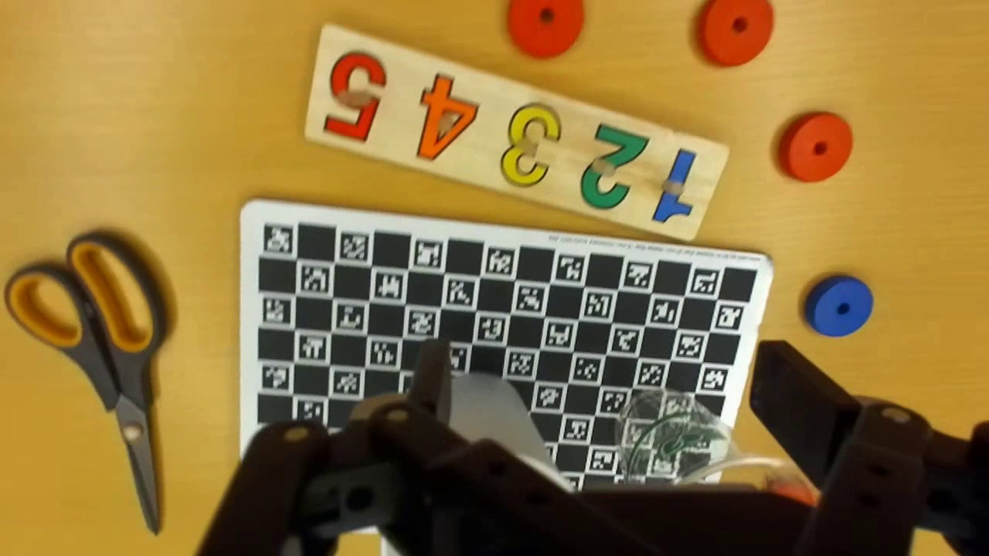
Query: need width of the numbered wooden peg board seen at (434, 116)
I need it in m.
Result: Roughly 0.055 m.
